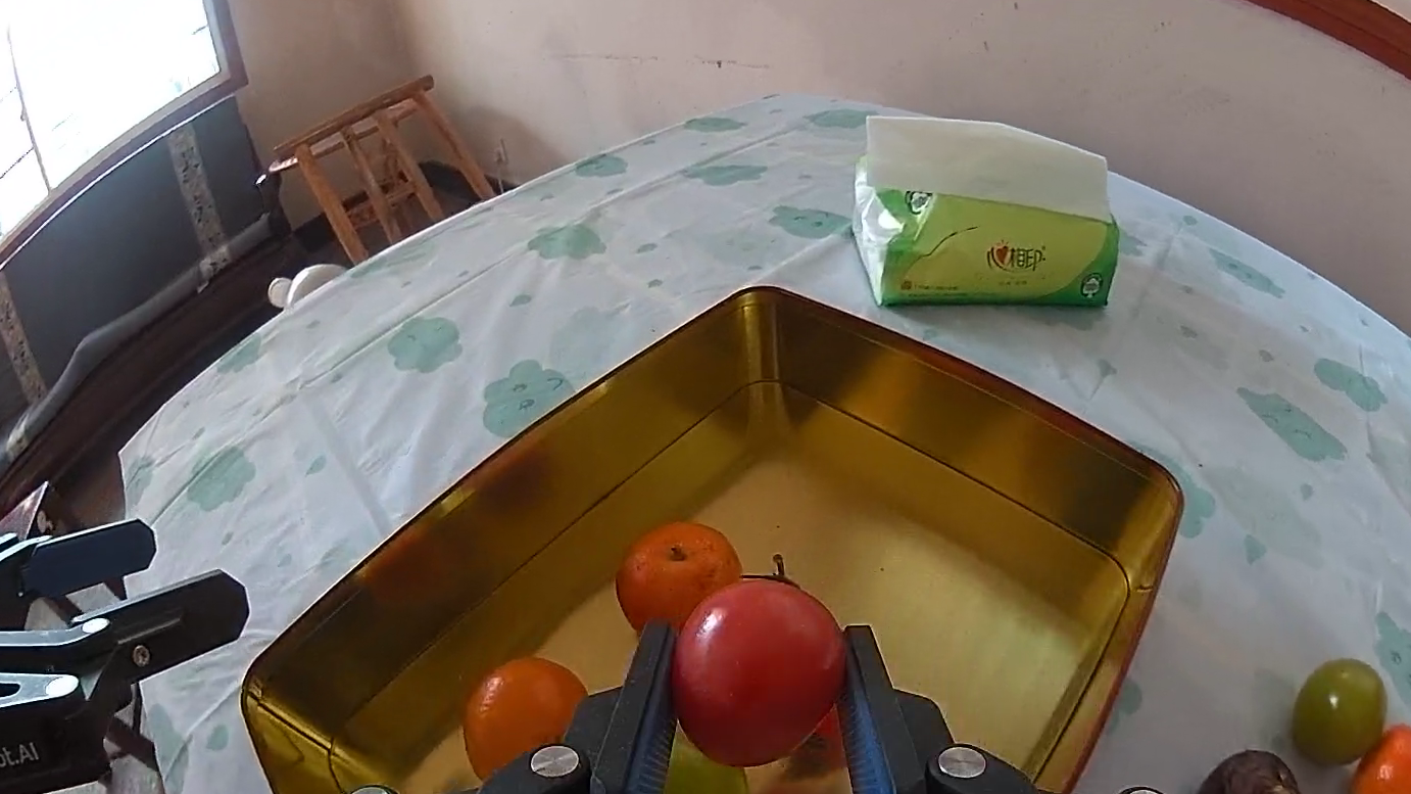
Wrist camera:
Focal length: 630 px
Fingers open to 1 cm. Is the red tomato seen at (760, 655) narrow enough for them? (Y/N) N
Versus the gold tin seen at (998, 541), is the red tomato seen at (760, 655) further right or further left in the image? left
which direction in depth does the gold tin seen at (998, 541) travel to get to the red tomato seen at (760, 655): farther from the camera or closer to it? closer
